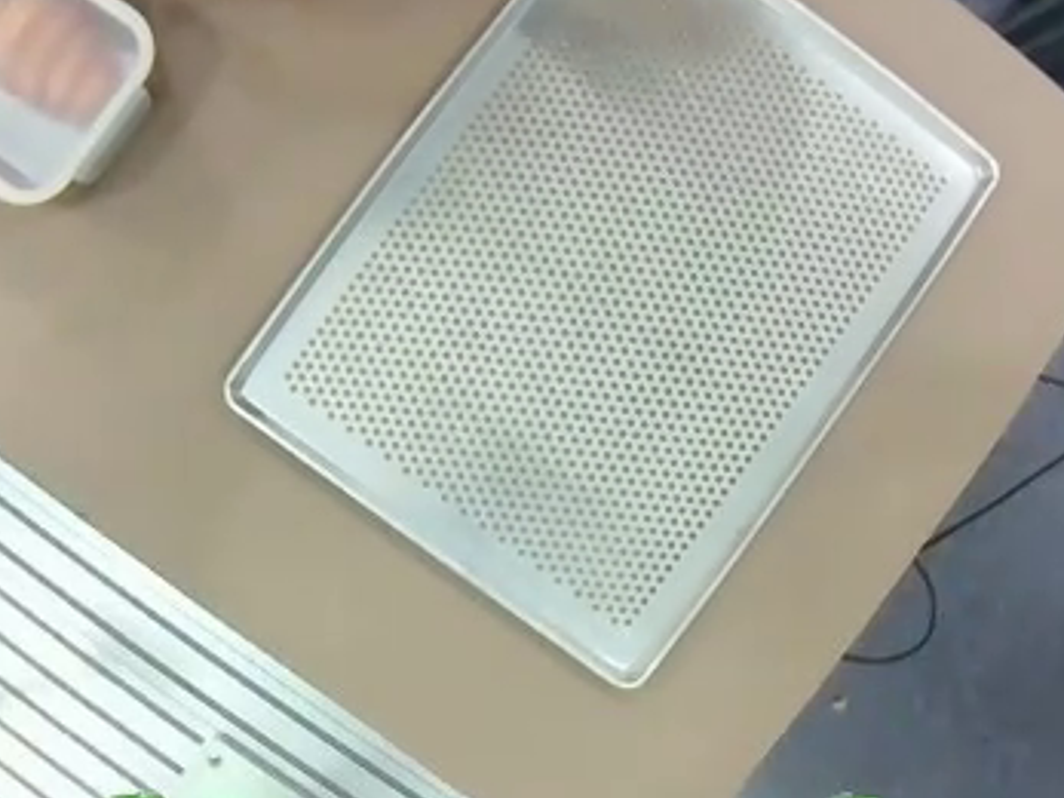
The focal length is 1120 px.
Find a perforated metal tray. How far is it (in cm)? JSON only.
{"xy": [614, 271], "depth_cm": 64.7}
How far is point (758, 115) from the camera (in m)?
0.64
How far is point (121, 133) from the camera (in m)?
0.61
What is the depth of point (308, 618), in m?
0.67
